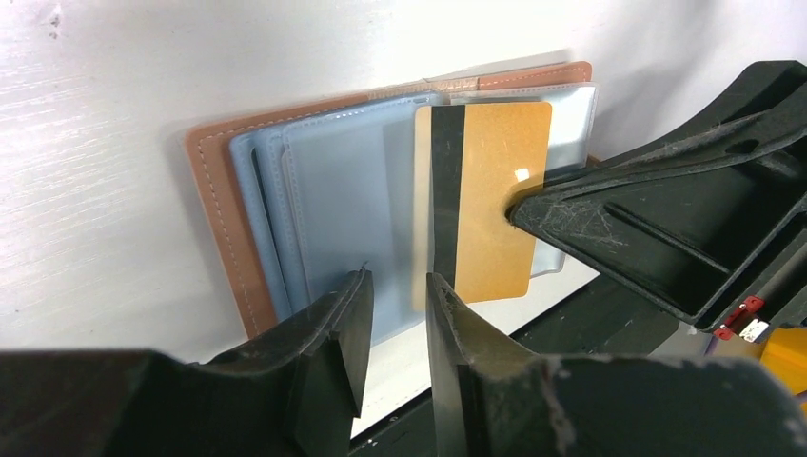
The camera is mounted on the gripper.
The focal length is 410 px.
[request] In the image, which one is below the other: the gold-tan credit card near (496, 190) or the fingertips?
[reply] The fingertips appear below the gold-tan credit card near (496, 190) in the image.
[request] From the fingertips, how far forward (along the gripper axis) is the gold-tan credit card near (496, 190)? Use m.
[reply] The gold-tan credit card near (496, 190) is 0.034 m ahead.
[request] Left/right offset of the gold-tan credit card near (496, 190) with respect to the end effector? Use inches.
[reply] My estimate is 1.5 in to the right.
